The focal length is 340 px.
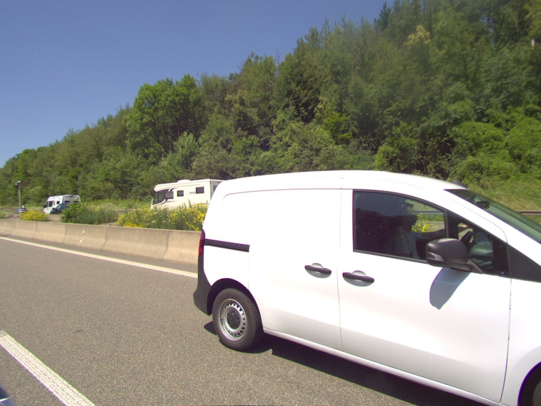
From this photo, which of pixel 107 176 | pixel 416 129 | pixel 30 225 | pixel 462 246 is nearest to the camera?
pixel 462 246

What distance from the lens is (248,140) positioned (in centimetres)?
4681

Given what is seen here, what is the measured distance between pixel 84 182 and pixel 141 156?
49.9 ft

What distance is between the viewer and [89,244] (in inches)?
455

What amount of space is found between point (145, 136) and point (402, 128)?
4769cm

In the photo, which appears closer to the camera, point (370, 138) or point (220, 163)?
point (370, 138)

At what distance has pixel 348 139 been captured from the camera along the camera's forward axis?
41121mm

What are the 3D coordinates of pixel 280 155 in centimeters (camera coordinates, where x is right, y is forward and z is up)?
(125, 4415, 604)

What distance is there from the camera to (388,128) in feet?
116

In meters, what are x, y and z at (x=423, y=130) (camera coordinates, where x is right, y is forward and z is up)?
(13.78, 31.78, 6.37)

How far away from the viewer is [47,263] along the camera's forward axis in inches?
346

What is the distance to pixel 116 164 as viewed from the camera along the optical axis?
211 ft

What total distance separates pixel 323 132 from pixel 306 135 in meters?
2.26

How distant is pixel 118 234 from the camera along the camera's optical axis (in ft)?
34.7

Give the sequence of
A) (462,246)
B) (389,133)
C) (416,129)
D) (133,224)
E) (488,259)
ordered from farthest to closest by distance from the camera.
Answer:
(389,133), (416,129), (133,224), (462,246), (488,259)

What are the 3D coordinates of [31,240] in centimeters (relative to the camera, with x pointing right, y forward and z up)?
(-1109, 1490, -170)

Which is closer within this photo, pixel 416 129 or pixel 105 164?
pixel 416 129

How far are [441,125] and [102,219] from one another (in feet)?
93.3

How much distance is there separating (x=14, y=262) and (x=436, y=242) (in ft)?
34.4

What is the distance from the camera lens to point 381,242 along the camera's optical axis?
2654 millimetres

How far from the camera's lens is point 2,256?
1007cm

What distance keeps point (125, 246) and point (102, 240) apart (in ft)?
5.03

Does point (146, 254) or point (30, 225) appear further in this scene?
point (30, 225)
